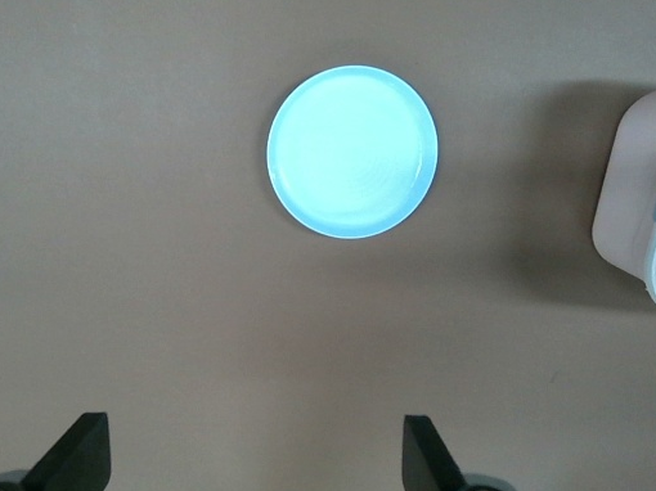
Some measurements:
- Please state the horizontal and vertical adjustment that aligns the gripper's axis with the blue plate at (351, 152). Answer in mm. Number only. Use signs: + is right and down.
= 82, -142
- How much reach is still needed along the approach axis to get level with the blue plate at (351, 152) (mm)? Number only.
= 408
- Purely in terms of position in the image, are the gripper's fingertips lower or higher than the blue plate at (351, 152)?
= lower
